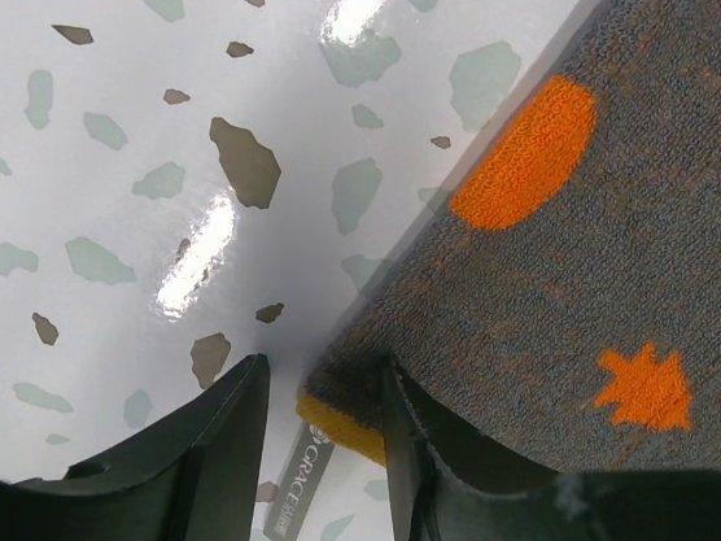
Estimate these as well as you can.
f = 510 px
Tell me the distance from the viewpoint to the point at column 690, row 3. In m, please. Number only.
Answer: 0.123
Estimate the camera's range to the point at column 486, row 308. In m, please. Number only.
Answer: 0.143
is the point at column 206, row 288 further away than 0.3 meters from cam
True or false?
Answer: false
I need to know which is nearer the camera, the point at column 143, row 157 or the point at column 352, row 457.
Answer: point at column 143, row 157
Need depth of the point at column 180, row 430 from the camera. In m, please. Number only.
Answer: 0.088
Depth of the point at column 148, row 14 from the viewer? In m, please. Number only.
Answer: 0.118
